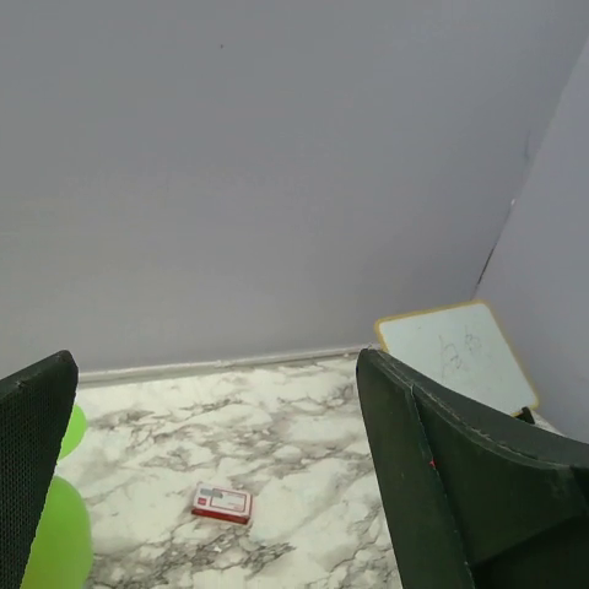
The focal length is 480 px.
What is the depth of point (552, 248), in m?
0.860
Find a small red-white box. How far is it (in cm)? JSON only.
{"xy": [215, 502], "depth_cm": 58.1}
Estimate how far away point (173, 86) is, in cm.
60.0
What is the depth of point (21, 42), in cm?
52.2
